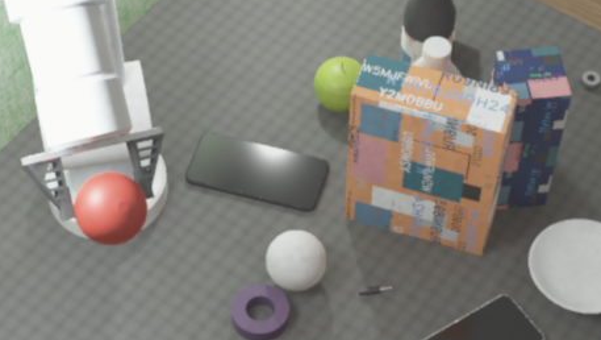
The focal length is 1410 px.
Prompt: the depth at point (587, 294)? No need to be exact.
Response: 1.6m.

Prompt: If I'm looking through this camera, how far away is point (543, 73)? No need to be exact.
Response: Close to 1.5m.

Prompt: Say whether the box at (531, 123) is located less than 2.5m from the camera that shot this. Reply YES or NO.
Response: YES

Prompt: Could you estimate how far point (324, 171) is from the camera? No need to be exact.
Response: Approximately 1.7m.

Prompt: Depth of point (574, 28) from the viewer? No need to be exact.
Response: I'd estimate 1.8m.

Prompt: Please report the distance between the lens and the bowl at (584, 266). No need to be exact.
Response: 1.6m from the camera.

